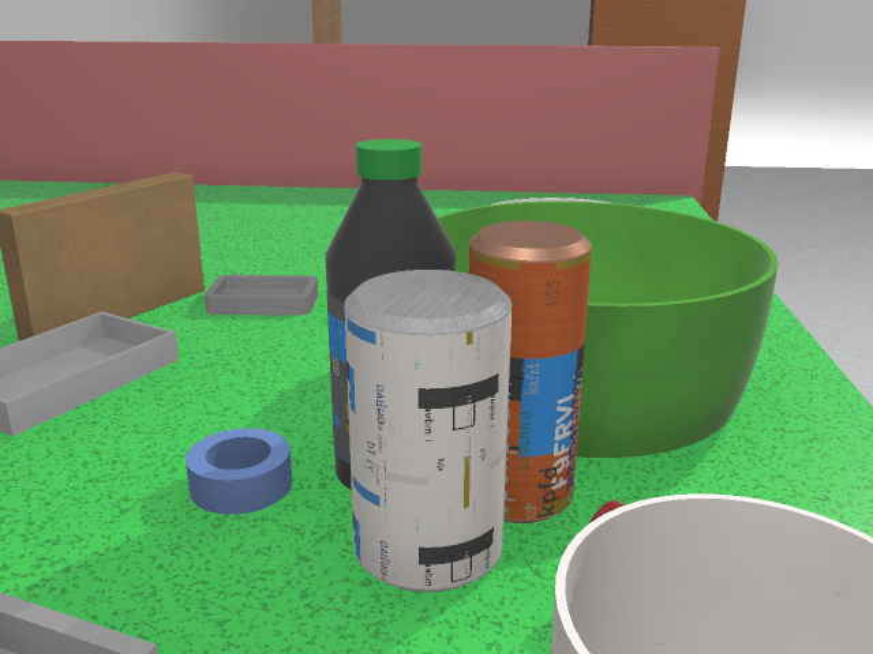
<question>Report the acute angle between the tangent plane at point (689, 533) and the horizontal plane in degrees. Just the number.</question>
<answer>89</answer>
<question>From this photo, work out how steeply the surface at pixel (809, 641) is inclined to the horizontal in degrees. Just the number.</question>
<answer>85</answer>
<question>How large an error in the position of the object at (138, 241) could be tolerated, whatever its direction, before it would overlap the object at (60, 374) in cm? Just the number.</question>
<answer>1.8</answer>
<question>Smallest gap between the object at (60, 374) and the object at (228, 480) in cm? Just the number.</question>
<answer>11.9</answer>
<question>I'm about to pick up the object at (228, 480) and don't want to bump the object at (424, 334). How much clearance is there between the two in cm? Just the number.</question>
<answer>5.0</answer>
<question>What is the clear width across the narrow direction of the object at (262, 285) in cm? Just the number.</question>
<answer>4.2</answer>
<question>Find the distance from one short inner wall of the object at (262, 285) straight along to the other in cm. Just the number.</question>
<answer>6.9</answer>
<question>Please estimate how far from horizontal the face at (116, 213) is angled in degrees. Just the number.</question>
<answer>90</answer>
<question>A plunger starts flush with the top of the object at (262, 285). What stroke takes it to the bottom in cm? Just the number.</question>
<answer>0.8</answer>
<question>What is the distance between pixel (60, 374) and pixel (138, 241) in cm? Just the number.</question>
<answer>13.3</answer>
